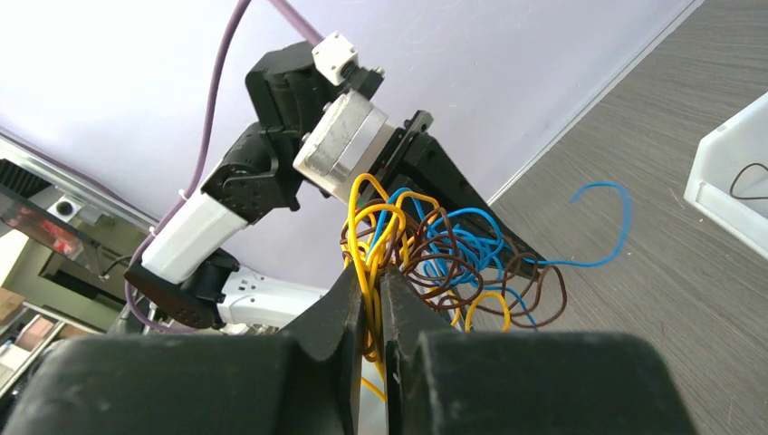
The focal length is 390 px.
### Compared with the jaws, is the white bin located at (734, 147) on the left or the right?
Easy: right.

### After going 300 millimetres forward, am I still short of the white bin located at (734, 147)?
no

